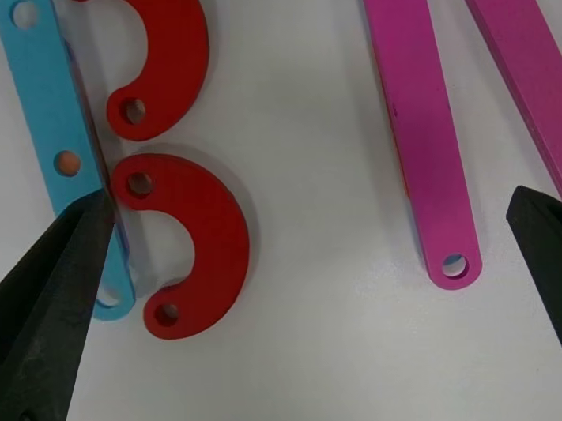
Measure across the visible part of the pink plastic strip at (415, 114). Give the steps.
True size ~ 2.1 cm
Edge pixels: (390, 120), (449, 107)
Apparent size = sqrt((449 - 390)**2 + (120 - 107)**2) = 60 px
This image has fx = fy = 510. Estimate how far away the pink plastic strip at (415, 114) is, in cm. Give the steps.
Depth = focal length * true size / apparent size = 510 * 2.1 / 60 = 17.9 cm
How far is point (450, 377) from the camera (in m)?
0.208
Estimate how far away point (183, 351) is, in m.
0.208
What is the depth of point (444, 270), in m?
0.196
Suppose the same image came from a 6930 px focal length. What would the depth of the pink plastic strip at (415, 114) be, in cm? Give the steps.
Depth = focal length * true size / apparent size = 6930 * 2.1 / 60 = 242.6 cm
